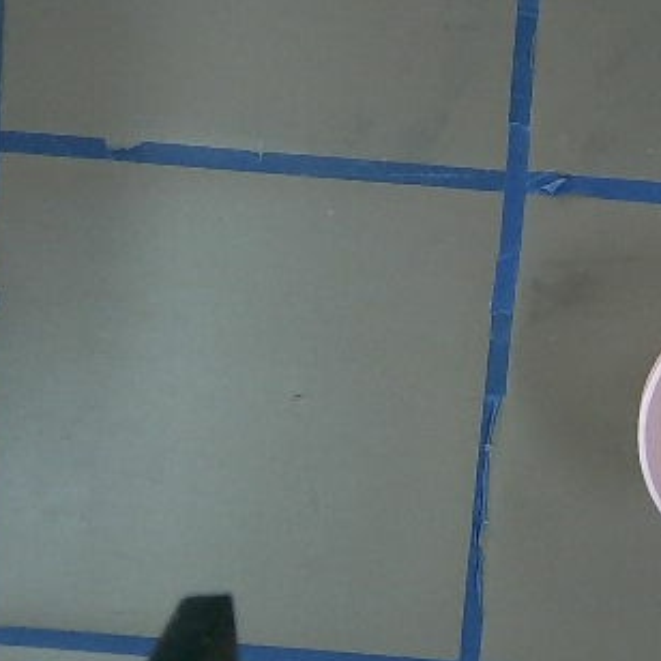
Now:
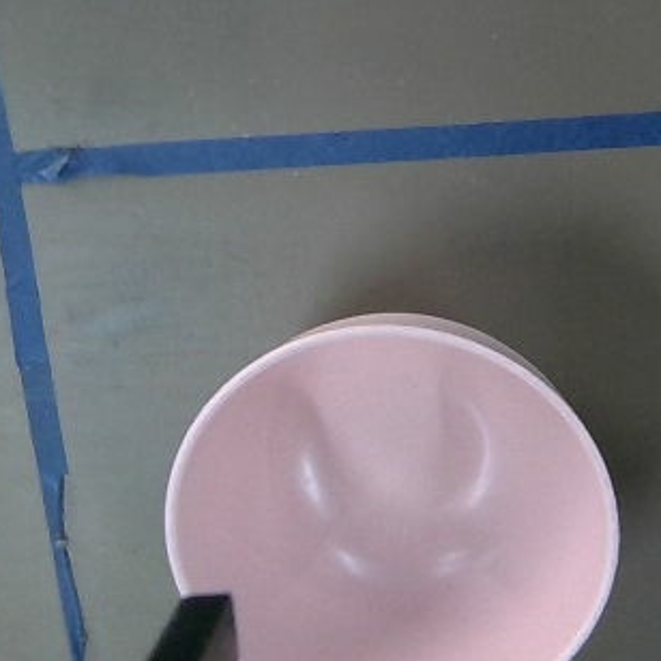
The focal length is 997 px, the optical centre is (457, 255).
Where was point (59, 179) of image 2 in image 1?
[555, 192]
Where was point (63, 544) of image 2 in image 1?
[488, 448]
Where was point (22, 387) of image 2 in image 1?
[489, 330]
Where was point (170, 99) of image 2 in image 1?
[636, 153]
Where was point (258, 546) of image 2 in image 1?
[654, 451]
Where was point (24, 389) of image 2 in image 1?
[490, 331]
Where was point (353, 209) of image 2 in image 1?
out of view
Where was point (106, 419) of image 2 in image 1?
[540, 360]
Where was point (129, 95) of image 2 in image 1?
[611, 147]
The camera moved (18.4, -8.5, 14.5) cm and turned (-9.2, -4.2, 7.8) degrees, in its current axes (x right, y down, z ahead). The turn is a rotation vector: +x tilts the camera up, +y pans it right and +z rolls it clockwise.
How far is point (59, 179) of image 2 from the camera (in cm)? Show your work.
In image 1: (555, 192)
Lens distortion: small
With the camera's turn undone = (555, 192) rotated by (9.2, 4.2, -7.8) degrees = (612, 9)
Disparity in x = 612 - 59 = 553 px
Pixels from centre = 612 - 457 = 155 px
Depth = (focal length · move right - pixels from centre · move ahead) / disparity = (997 · 18.4 - 155 · 14.5) / 553 = (18344.8 - 2247.5) / 553 = 16097.3 / 553 = 29.1 cm
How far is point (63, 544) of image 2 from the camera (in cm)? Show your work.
In image 1: (488, 448)
Lens distortion: small
With the camera's turn undone = (488, 448) rotated by (9.2, 4.2, -7.8) degrees = (575, 276)
Disparity in x = 575 - 63 = 512 px
Pixels from centre = 575 - 457 = 118 px
Depth = (focal length · move right - pixels from centre · move ahead) / disparity = (997 · 18.4 - 118 · 14.5) / 512 = (18344.8 - 1711) / 512 = 16633.8 / 512 = 32.5 cm
